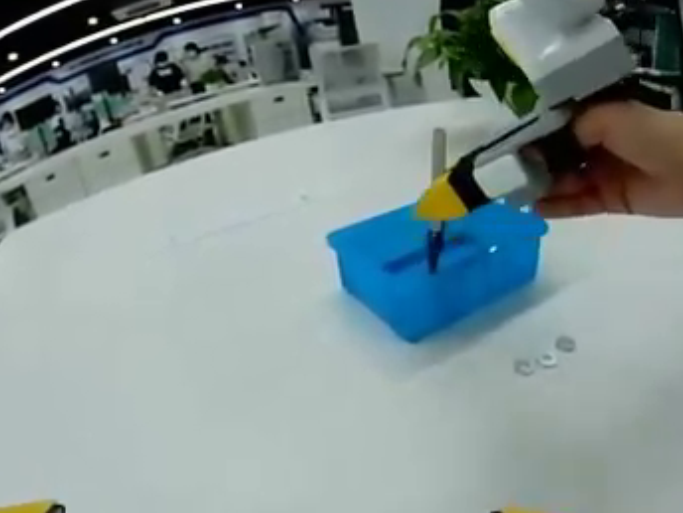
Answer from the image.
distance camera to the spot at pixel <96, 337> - 373 millimeters
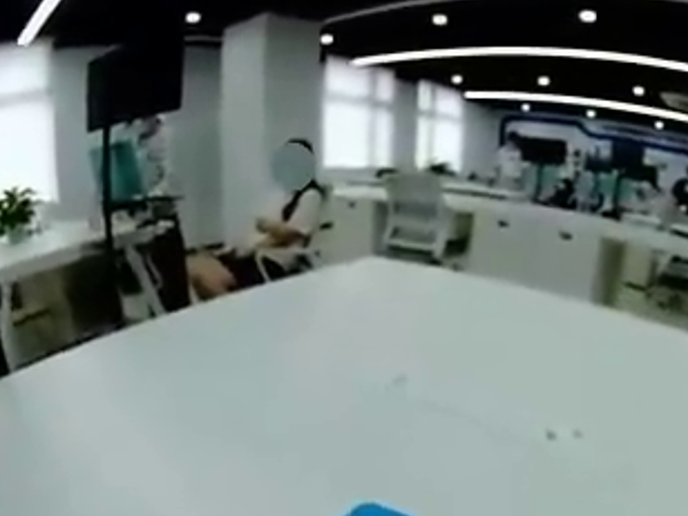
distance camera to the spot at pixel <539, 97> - 5543 millimeters
